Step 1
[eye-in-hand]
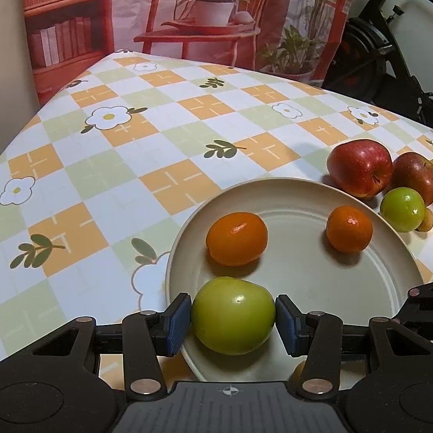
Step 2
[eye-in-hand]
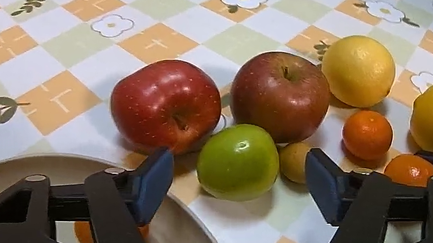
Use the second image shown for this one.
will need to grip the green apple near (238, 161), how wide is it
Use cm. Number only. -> 4.7
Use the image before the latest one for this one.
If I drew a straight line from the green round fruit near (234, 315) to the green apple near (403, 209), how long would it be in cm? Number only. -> 19.9
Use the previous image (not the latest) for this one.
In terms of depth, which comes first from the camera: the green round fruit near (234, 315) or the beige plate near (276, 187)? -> green round fruit
